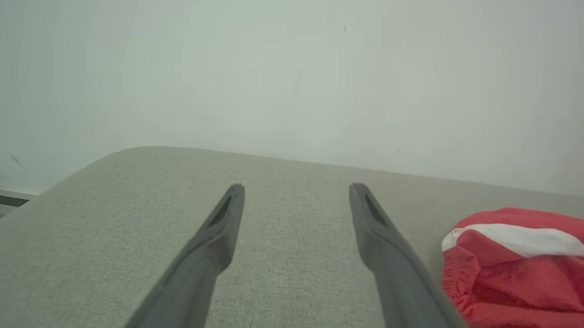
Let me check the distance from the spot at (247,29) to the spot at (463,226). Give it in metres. Roughly 0.55 metres.
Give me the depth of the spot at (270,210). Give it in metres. Roughly 0.32 metres.
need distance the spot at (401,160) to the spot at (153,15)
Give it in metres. Roughly 0.66 metres.
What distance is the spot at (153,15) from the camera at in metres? Roughly 0.57 metres.
